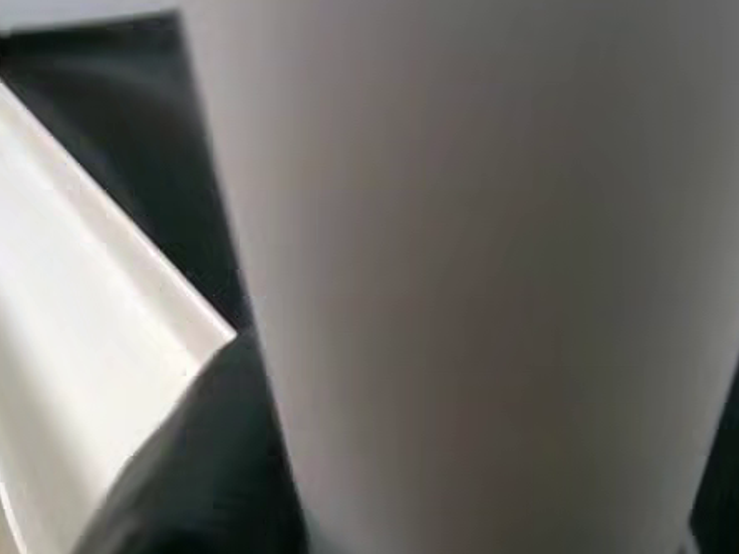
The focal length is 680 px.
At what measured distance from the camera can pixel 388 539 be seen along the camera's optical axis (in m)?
0.06

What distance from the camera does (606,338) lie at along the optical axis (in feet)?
0.19

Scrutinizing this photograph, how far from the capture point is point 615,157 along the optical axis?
49 millimetres

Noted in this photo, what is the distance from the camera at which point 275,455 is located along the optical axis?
0.06 m

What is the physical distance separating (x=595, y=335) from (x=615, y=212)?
0.037 feet

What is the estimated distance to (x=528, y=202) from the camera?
0.169ft

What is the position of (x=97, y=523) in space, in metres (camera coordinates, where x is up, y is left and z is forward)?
(-0.021, 0.023, 0.060)

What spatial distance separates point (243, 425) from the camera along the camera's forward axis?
0.06 metres

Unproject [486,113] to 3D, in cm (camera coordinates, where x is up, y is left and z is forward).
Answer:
(1.2, -0.9, 4.9)

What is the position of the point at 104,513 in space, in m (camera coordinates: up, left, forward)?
(-0.020, 0.023, 0.060)

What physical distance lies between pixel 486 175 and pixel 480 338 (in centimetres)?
1.5

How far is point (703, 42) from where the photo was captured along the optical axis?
4.6cm

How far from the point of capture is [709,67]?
0.05m

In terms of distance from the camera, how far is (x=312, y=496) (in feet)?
0.20
